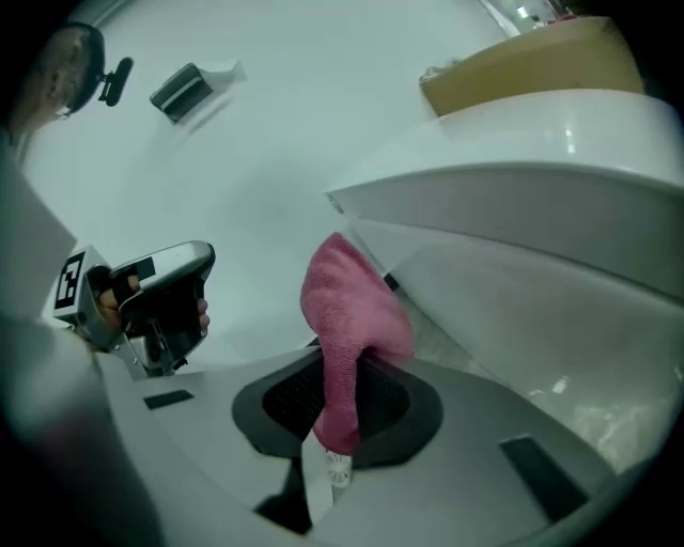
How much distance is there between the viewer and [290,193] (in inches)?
17.43

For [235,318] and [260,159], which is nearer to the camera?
[260,159]

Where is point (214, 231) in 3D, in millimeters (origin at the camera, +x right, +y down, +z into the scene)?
(-385, -117, 402)

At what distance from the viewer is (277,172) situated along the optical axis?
16.16 inches

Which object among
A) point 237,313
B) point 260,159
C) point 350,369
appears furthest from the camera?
point 237,313

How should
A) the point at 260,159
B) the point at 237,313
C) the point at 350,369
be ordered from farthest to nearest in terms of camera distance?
the point at 237,313 → the point at 260,159 → the point at 350,369

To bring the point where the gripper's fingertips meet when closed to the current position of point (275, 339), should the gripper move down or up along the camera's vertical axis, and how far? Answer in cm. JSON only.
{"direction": "down", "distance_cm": 22.0}

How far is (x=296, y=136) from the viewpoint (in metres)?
0.390

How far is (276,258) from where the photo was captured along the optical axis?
1.609 ft

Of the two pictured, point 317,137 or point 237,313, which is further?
point 237,313

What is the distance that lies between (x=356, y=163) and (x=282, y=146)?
0.235 meters

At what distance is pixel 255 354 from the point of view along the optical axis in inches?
22.68

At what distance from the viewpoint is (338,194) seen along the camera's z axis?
277 millimetres

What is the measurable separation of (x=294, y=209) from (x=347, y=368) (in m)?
0.471

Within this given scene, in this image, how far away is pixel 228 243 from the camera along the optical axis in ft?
1.401

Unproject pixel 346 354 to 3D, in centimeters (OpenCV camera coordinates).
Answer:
(0.2, 4.9, 8.7)

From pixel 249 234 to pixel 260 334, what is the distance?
374 millimetres

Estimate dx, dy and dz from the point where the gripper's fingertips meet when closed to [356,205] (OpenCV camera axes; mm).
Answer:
(28, -156, 140)

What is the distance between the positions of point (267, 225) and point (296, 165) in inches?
7.95

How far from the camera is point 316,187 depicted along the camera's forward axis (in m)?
0.460

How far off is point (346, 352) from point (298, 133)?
563mm

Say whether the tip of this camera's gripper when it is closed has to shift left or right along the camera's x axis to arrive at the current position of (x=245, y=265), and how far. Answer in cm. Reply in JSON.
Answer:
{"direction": "left", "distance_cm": 30.1}

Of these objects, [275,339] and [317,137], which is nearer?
[317,137]

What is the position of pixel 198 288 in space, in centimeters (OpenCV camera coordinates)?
(-16.3, 2.1, 14.5)

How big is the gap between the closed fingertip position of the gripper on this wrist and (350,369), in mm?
23

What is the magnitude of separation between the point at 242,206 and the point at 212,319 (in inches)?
16.19

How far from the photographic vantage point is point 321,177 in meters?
0.454
